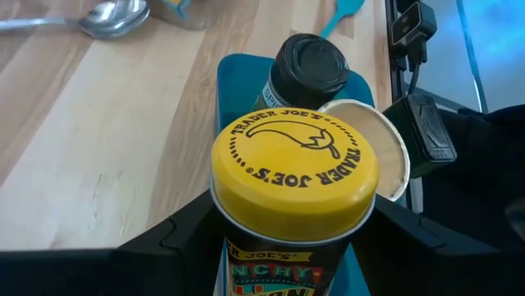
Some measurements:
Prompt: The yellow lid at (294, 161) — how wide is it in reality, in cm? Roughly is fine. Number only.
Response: 4

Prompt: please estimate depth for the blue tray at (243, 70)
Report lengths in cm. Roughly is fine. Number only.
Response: 21

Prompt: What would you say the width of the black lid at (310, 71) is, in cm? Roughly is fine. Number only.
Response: 5

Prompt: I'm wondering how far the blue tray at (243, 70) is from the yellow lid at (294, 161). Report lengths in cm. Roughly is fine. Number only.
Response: 16

